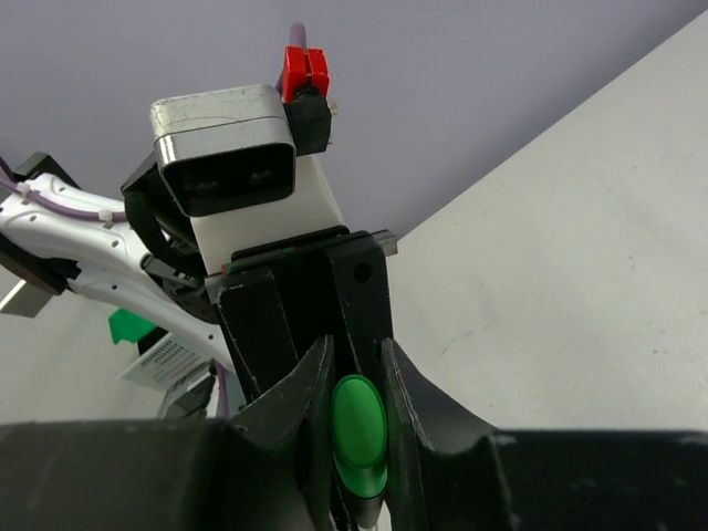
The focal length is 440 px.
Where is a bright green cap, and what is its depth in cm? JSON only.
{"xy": [360, 437], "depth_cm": 10.7}
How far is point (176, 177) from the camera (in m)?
0.14
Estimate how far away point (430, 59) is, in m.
0.59
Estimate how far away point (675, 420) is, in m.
0.30
